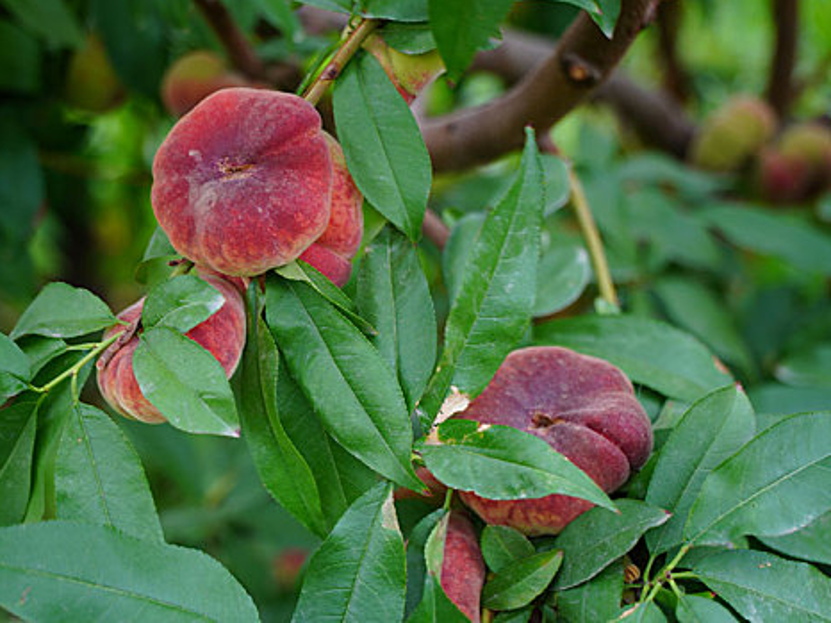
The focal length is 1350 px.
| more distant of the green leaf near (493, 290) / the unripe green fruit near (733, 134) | the unripe green fruit |
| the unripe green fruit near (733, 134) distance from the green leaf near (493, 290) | 50 centimeters |
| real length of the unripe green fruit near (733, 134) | 6 centimeters |
